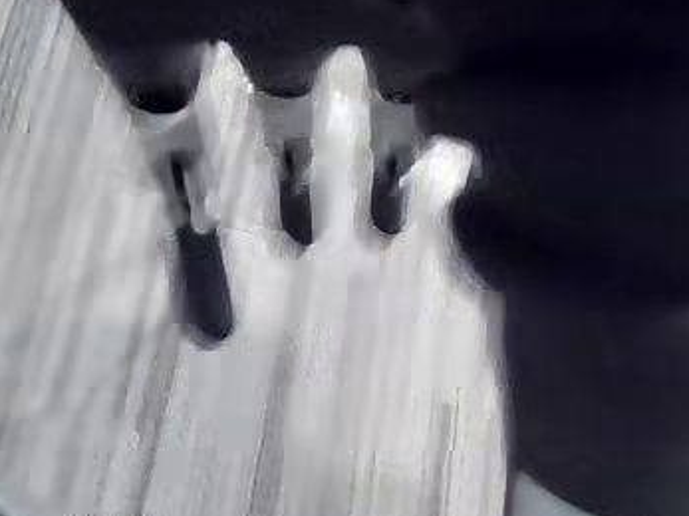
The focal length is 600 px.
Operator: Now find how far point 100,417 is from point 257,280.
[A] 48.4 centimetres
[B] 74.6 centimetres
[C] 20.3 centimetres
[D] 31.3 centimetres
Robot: C
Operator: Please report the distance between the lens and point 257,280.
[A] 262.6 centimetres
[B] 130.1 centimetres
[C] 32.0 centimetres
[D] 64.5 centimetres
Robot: D
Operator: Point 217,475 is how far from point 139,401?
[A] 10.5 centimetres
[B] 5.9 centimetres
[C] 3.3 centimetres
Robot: A
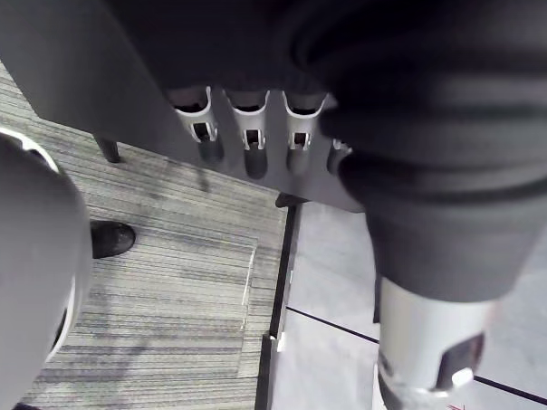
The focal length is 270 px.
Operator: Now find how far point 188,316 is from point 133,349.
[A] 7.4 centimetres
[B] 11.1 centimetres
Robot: B
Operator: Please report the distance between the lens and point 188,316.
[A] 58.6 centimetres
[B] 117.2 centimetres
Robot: A
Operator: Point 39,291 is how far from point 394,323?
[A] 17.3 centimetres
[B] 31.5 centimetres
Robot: A
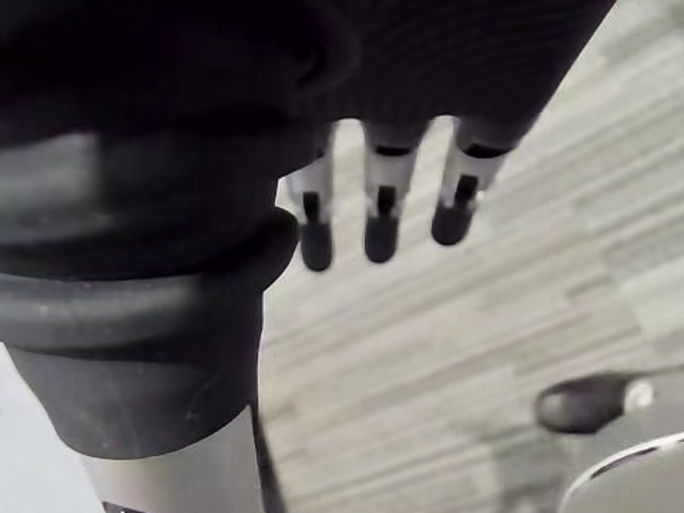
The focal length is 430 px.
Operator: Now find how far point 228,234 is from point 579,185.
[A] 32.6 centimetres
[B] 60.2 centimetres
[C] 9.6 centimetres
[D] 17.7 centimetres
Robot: B
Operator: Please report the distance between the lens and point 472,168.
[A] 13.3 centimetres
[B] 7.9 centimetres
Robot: A
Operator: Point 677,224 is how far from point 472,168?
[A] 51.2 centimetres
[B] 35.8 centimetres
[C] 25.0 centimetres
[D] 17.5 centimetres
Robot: A
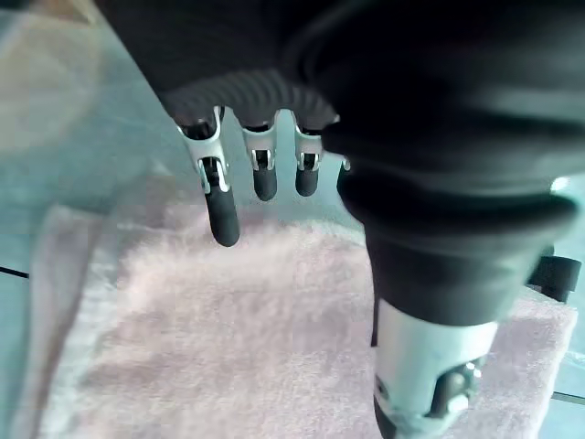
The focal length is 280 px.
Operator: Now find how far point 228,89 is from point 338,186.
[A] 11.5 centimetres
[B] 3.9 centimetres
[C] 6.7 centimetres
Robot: B
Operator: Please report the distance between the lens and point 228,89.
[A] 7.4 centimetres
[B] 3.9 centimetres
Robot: A
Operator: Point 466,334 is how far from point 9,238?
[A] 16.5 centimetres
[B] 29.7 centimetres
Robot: B
